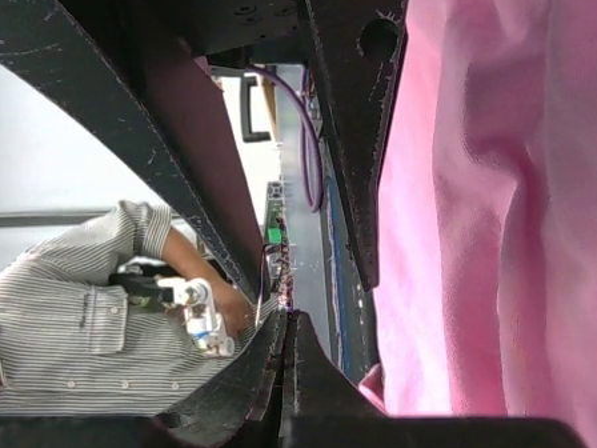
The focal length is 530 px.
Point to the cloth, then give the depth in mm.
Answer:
[564, 208], 126 mm

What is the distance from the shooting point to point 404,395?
0.250m

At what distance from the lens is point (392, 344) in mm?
267

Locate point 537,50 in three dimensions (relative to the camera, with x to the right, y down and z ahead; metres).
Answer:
(0.066, -0.048, 0.145)

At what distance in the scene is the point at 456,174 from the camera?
0.171 metres

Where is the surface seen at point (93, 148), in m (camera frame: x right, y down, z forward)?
(-1.060, -0.388, 2.760)

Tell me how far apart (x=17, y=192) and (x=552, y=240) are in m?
2.959

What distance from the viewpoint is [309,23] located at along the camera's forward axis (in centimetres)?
9.5

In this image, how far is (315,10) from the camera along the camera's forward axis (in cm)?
9.2

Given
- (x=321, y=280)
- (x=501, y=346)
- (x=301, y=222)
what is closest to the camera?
(x=501, y=346)

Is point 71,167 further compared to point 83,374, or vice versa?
point 71,167

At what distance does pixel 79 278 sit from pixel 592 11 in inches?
46.39

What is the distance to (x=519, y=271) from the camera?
0.496ft

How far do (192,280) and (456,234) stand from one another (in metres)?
1.002

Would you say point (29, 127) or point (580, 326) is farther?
point (29, 127)

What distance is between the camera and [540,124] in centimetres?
14.4

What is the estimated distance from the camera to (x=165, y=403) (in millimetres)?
990

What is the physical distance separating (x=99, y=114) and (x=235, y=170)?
56 mm
